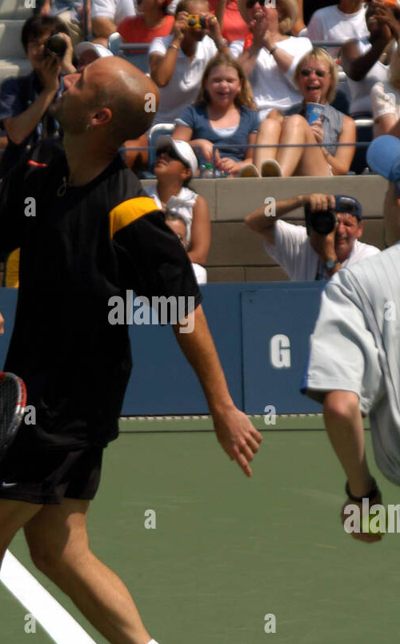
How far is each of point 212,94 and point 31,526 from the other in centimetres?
893

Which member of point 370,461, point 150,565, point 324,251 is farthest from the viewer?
point 324,251

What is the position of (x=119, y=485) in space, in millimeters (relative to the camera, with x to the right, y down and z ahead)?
(-473, 959, 10211)

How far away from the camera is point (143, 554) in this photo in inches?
319

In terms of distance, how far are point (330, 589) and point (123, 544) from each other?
4.66 feet

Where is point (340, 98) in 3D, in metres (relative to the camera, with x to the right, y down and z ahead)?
(1.18, -1.88, 14.70)

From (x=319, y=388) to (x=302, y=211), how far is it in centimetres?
982

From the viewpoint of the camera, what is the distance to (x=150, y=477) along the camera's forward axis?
10475 mm

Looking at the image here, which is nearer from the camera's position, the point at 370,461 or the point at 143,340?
the point at 370,461

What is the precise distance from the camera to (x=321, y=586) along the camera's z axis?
7352 mm

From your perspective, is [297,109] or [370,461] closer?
[370,461]

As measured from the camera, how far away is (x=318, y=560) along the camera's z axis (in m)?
7.94

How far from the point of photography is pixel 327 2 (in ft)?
51.3

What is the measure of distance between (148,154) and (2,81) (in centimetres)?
350

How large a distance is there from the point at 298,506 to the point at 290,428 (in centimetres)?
328

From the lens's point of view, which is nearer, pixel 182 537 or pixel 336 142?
pixel 182 537

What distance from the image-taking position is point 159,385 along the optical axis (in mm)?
13217

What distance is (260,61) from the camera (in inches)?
557

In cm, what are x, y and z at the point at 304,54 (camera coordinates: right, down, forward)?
(84, -215, 1402)

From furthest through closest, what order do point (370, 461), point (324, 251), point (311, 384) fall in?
point (324, 251), point (370, 461), point (311, 384)

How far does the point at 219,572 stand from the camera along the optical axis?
770 cm

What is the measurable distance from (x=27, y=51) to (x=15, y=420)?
26.9 ft

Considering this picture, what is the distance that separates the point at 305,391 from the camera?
3.97 meters
